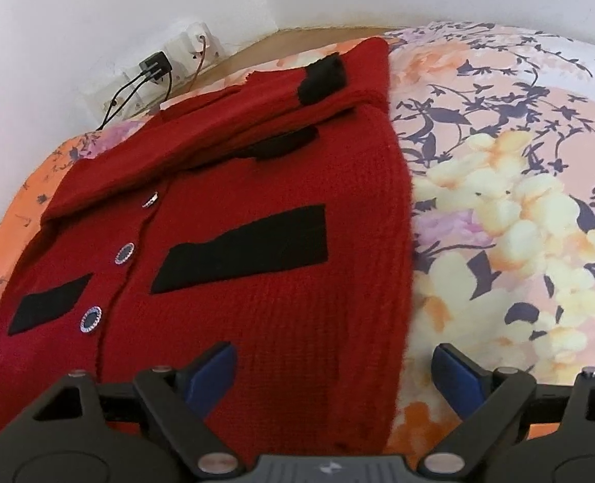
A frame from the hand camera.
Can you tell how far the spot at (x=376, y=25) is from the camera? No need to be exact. 55 cm
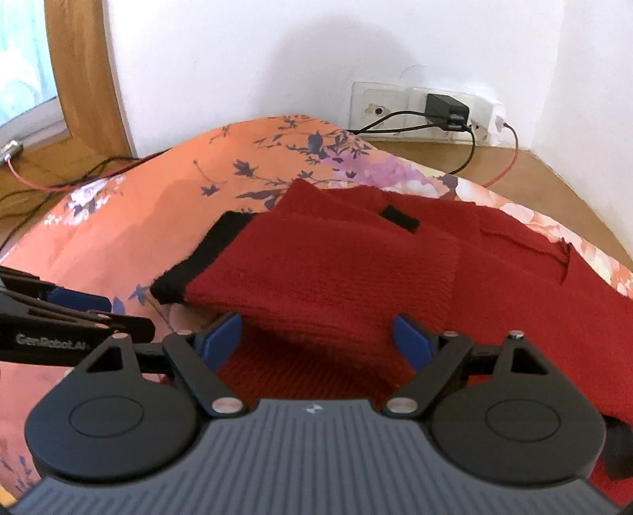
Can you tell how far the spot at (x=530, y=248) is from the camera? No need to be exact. 26 cm
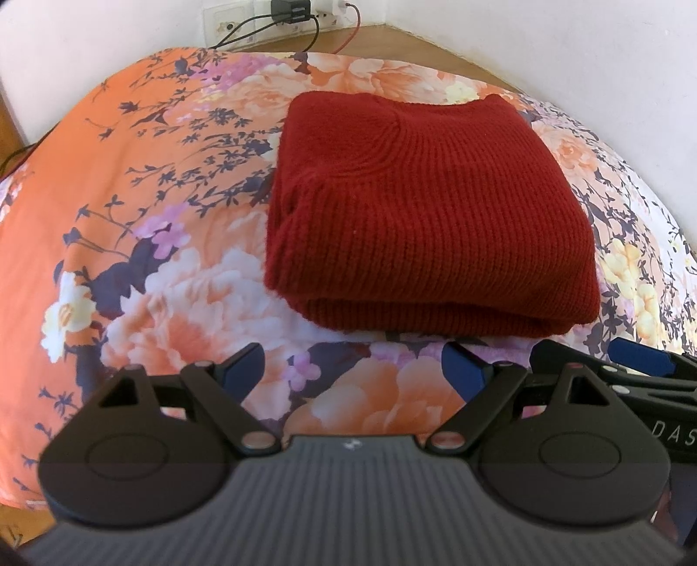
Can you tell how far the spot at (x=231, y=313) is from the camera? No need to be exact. 20 cm
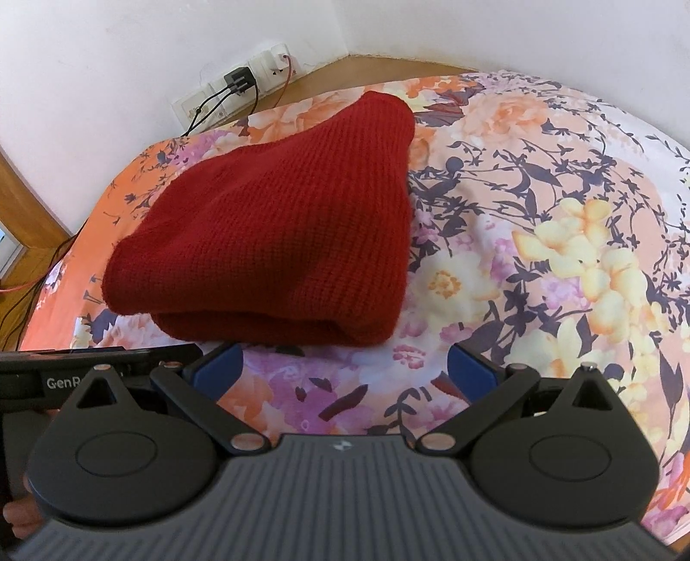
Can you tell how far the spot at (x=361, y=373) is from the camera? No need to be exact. 19 cm
